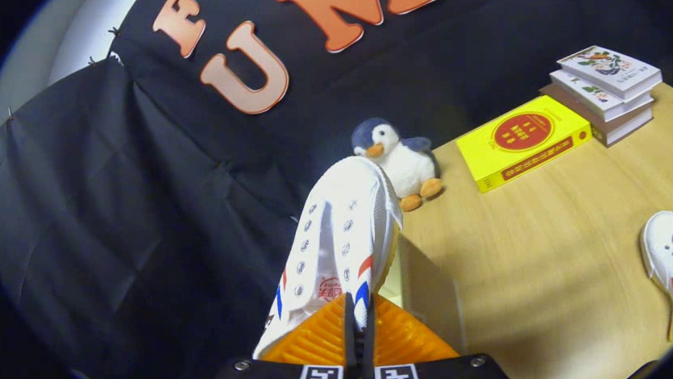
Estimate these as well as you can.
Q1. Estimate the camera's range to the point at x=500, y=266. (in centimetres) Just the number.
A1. 31.1

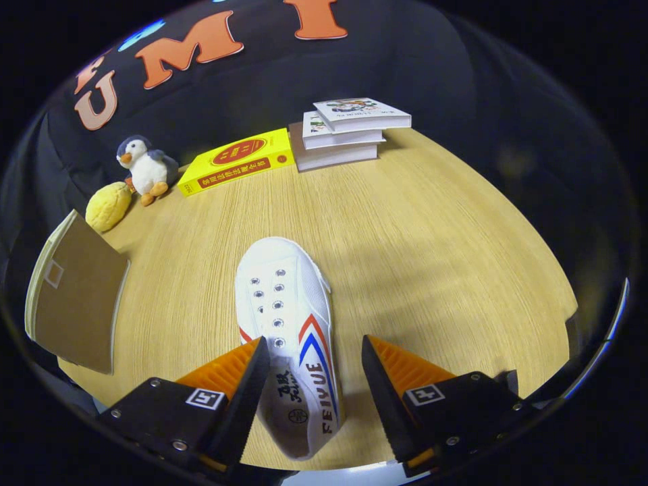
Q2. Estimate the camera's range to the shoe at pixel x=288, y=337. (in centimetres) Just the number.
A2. 14.5

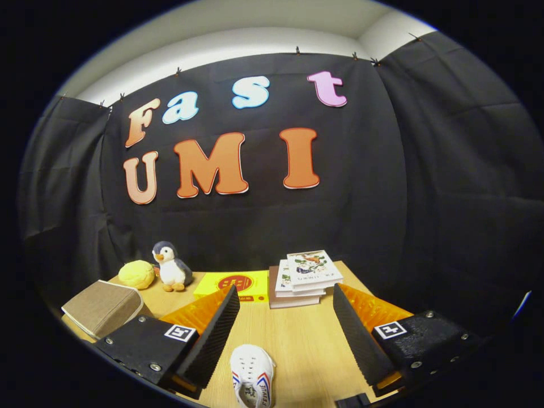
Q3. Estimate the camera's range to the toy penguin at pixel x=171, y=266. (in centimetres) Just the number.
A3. 59.0

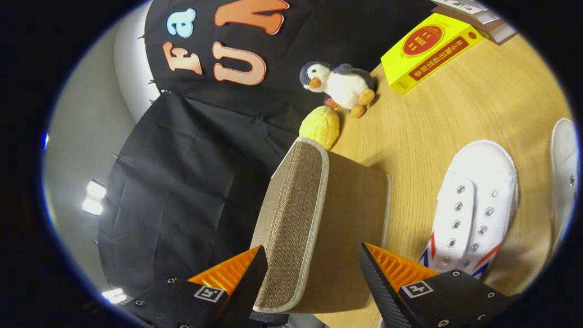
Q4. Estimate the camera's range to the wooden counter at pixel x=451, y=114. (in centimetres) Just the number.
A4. 18.0

